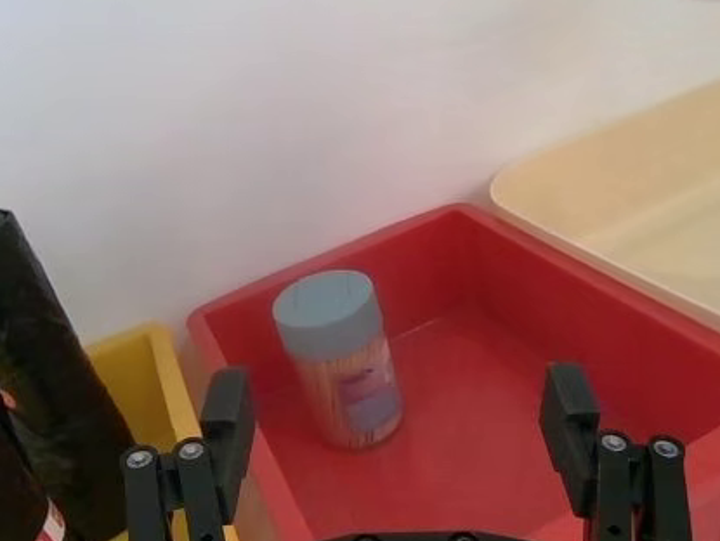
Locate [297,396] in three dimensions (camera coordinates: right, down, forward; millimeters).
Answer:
(-36, 72, 389)

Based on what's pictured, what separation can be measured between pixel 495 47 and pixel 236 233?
17.9 centimetres

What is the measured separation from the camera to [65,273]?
34.5cm

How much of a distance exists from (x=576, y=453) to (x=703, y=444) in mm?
94

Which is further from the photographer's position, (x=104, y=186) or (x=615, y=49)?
(x=615, y=49)

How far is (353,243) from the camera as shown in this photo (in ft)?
1.30

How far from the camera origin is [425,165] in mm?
402

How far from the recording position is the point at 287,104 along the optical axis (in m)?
0.36

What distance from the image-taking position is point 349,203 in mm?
394

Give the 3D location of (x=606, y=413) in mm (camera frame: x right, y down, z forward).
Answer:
(119, 69, 323)

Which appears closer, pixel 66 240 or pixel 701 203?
pixel 66 240

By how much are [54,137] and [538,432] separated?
26.9cm

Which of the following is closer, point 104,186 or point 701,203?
point 104,186

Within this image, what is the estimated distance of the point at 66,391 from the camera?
0.30m

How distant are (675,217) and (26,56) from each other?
1.306 ft

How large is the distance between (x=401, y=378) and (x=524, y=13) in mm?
218

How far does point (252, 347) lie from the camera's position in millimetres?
378

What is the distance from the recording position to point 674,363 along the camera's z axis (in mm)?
271

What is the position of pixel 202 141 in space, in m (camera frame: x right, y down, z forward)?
(-0.080, -0.065, 0.354)

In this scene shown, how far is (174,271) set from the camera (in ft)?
1.21

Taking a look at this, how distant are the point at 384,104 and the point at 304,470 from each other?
0.20 meters
